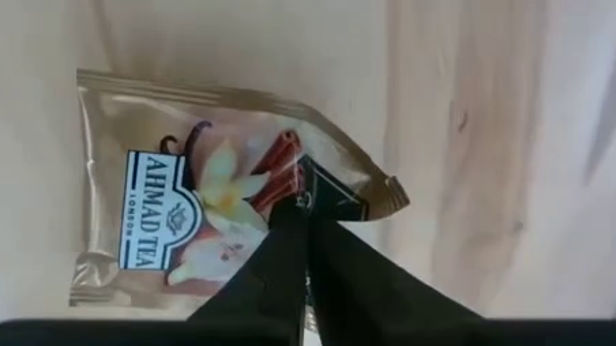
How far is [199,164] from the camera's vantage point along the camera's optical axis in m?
0.094

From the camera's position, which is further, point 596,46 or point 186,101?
point 596,46

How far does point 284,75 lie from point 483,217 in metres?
0.081

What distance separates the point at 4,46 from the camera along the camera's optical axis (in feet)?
0.257

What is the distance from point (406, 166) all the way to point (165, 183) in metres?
0.064

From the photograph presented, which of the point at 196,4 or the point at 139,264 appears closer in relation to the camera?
the point at 196,4

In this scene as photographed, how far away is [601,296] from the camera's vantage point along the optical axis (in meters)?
0.186

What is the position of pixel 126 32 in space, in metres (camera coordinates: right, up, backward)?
(-0.036, 0.028, -0.083)

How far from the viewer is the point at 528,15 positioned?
4.10 inches

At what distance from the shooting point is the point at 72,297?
0.116 m

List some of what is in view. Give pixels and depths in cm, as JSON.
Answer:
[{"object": "beige sachet", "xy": [194, 210], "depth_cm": 10.0}]

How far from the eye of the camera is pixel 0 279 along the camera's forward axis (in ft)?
0.361

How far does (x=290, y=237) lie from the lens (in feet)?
0.298

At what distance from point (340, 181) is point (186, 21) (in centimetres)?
5.1

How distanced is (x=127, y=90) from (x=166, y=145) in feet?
0.045

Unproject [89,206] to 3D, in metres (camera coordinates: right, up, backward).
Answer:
(-0.051, -0.008, -0.098)

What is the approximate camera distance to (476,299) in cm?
16.7
